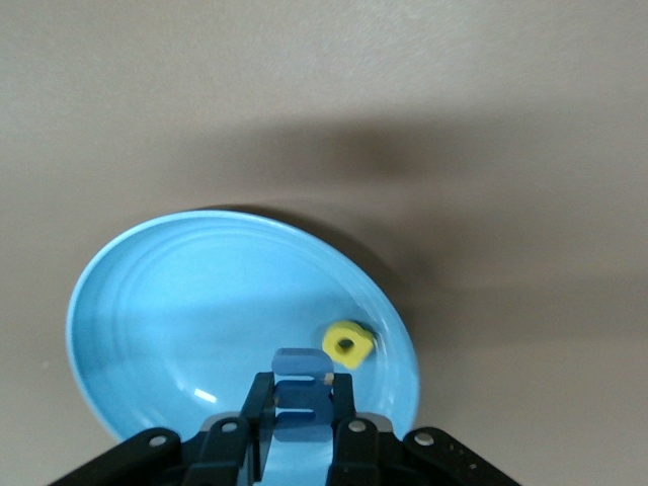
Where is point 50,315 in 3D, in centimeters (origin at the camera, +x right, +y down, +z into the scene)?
(-17.7, 4.3, 24.8)

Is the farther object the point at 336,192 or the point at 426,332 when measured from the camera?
the point at 426,332

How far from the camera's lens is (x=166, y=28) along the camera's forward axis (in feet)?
0.583

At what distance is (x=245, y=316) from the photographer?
22.2cm

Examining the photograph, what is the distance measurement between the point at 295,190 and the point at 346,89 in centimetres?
5.4

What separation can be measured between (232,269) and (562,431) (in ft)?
0.708

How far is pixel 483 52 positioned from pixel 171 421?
0.270 metres

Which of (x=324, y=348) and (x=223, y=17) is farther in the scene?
(x=324, y=348)

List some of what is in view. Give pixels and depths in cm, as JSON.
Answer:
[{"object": "blue plate", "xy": [182, 324], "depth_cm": 22.9}]

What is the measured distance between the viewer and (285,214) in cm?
20.3

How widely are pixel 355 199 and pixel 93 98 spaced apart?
0.140m

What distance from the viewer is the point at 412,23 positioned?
16.5 centimetres

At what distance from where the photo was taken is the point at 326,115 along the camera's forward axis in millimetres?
183

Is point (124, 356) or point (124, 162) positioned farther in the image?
point (124, 356)

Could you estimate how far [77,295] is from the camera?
208mm

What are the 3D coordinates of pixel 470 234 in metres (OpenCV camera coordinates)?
(0.071, -0.007, 0.195)

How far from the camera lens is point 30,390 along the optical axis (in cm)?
27.5

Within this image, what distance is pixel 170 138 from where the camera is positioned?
196mm
